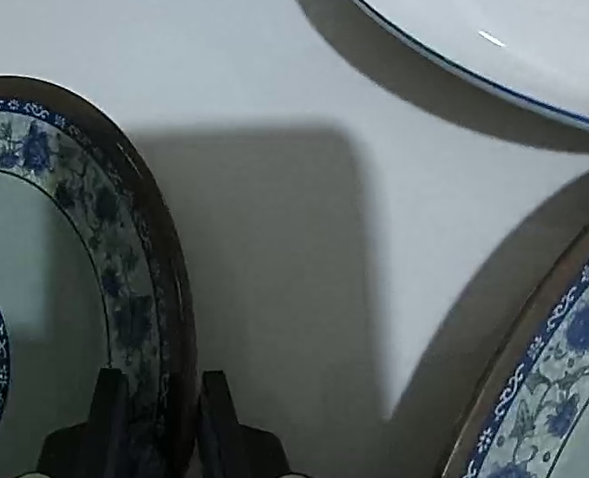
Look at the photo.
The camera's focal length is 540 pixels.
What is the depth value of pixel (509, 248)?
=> Approximately 12.6 cm.
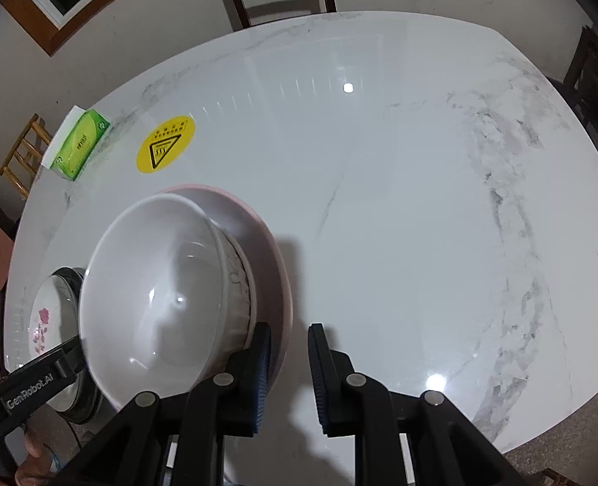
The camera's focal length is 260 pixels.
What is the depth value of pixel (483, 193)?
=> Approximately 18.8 cm.
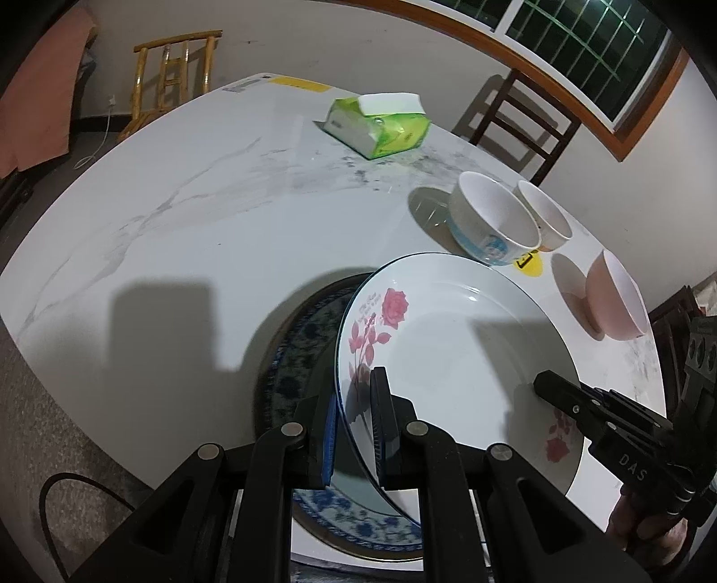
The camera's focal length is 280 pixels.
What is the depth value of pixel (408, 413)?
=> Approximately 8.8 cm.
